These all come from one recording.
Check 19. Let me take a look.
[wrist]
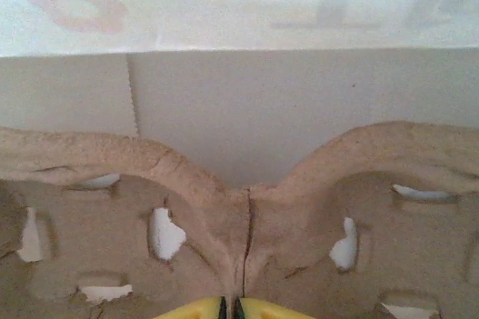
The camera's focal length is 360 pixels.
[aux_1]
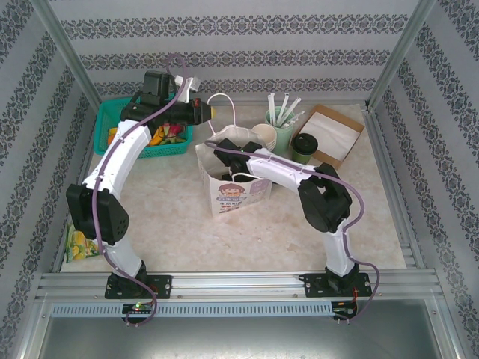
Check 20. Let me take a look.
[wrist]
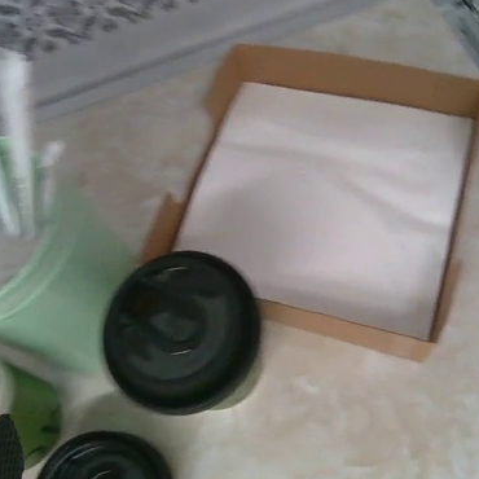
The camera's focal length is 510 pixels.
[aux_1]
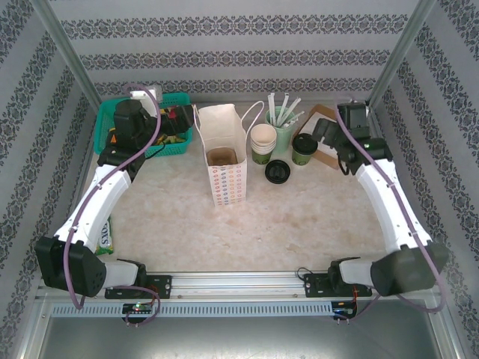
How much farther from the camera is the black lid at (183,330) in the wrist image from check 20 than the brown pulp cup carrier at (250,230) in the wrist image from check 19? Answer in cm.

15.9 cm

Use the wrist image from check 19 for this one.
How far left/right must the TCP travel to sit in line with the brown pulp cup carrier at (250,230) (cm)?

0.5 cm right

